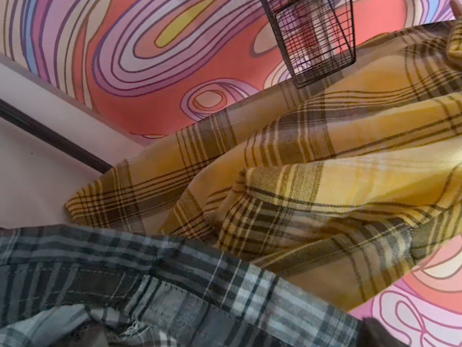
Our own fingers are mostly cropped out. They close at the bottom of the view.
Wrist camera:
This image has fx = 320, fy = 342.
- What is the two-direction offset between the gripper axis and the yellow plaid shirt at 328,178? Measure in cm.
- 8.6 centimetres right and 3.6 centimetres down
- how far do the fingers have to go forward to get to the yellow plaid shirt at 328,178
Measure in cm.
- 16.0 centimetres
